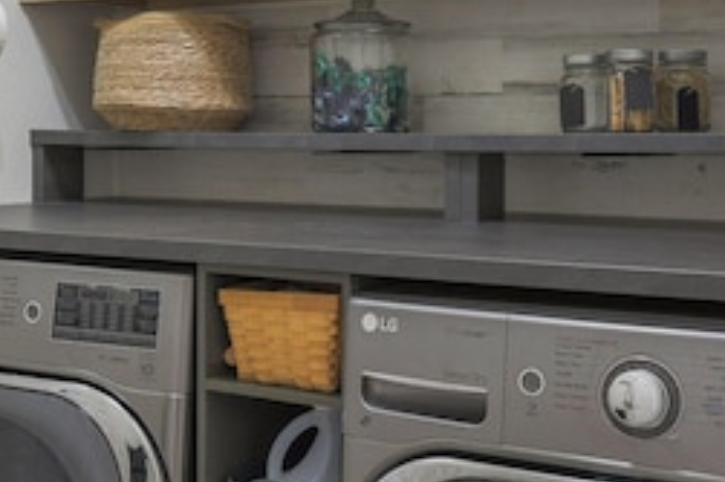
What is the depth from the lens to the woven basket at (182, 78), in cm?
228.3
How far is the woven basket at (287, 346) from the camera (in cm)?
156.2
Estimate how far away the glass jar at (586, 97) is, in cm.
194.5
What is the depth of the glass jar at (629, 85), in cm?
189.5
